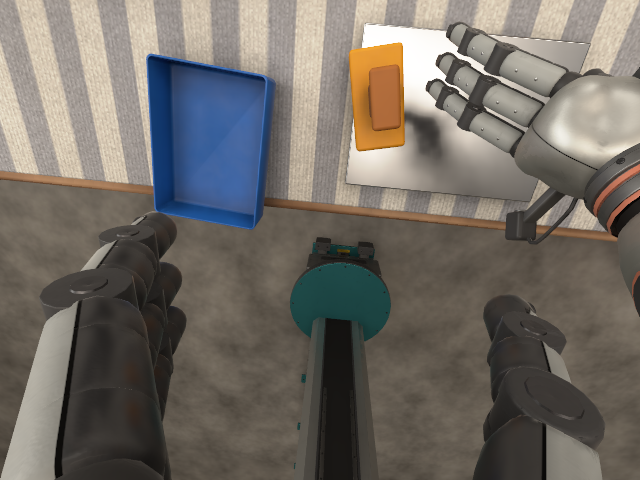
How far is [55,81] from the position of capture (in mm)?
463

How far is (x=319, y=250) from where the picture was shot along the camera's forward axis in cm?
143.1

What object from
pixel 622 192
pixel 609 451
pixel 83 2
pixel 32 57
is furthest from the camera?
pixel 609 451

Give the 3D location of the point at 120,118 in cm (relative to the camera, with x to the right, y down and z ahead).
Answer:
(-31.7, -19.3, 48.0)

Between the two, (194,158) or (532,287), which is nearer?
(194,158)

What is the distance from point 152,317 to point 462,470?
274.4cm

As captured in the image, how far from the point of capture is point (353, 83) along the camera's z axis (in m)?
0.41

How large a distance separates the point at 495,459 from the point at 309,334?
4.465 feet

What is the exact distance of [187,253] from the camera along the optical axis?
152.3 centimetres

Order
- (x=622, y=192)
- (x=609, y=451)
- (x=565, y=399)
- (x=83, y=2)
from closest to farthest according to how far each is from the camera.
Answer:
(x=565, y=399) → (x=622, y=192) → (x=83, y=2) → (x=609, y=451)

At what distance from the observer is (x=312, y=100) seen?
453 millimetres

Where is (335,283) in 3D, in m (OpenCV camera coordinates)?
(0.064, 0.181, 1.253)

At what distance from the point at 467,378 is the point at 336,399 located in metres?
1.16

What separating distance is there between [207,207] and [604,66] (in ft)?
2.05

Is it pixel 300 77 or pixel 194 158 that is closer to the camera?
pixel 300 77

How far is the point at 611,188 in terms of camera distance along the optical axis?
17.4 cm

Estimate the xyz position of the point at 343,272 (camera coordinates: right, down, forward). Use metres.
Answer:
(0.096, 0.132, 1.230)

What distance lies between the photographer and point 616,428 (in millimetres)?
1844

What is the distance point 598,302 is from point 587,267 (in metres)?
0.23

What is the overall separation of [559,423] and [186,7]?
0.56 m

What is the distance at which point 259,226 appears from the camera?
56.73 inches

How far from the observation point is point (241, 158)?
0.49 meters

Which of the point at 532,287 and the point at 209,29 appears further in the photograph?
the point at 532,287
